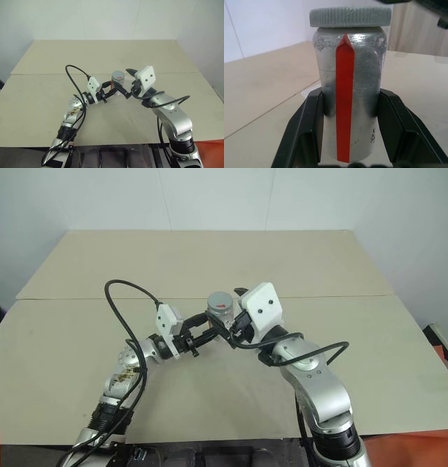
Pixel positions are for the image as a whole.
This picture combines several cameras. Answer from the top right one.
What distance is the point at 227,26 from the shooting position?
1.656 ft

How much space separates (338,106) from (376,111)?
0.027 metres

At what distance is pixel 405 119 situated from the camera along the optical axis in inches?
2.50

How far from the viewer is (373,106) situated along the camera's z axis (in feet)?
0.272

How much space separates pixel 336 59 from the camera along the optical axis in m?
0.070

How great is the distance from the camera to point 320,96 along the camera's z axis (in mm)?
82

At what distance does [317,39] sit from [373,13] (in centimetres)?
3.0

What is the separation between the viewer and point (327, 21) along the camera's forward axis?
0.216ft

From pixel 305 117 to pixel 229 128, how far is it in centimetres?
21.6

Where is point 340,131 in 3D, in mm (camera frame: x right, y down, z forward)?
(3, 30, 86)

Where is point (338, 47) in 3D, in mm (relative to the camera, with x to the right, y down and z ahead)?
(1, -18, 68)

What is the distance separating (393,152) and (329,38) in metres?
0.066

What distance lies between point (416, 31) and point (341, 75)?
1097 millimetres

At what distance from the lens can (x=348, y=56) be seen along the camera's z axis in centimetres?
6.8

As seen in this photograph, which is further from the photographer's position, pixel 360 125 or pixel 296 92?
pixel 296 92

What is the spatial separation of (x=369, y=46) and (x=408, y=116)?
0.038m

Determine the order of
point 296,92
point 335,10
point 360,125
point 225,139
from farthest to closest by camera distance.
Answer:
point 296,92
point 225,139
point 360,125
point 335,10

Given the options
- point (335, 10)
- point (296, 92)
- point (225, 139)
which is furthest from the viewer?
point (296, 92)

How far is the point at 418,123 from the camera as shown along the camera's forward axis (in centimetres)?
6.3

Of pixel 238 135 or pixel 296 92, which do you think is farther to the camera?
pixel 296 92

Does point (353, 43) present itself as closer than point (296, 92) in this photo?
Yes

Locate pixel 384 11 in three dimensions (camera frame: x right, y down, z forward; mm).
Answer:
(23, -35, 65)

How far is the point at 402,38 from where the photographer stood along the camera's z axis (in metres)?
1.005
